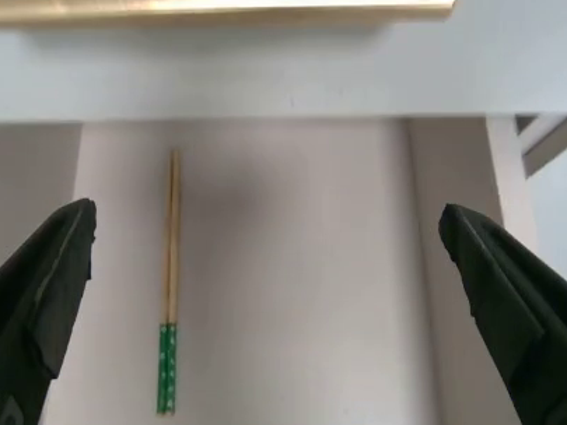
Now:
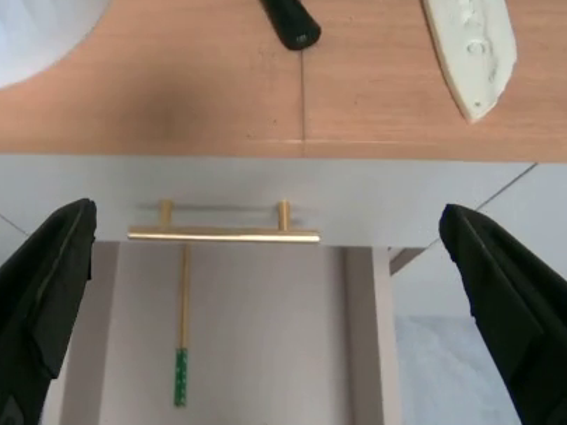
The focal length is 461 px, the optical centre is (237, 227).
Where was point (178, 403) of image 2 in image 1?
[163, 408]
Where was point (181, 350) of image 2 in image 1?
[167, 325]
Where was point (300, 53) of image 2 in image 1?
out of view
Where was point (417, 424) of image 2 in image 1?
out of view
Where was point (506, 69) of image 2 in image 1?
out of view
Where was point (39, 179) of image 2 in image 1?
out of view
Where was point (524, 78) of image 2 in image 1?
out of view
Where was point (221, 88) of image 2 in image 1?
out of view
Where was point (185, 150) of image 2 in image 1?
out of view
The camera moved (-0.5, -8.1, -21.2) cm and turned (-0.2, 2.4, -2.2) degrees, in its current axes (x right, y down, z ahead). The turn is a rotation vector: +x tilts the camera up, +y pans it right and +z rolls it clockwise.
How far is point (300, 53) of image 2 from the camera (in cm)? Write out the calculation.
Same point in image 1: out of view, so can't triangulate
Estimated depth ≈ 27.1 cm
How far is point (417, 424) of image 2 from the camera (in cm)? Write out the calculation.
Same point in image 1: out of view, so can't triangulate
Estimated depth ≈ 93.3 cm
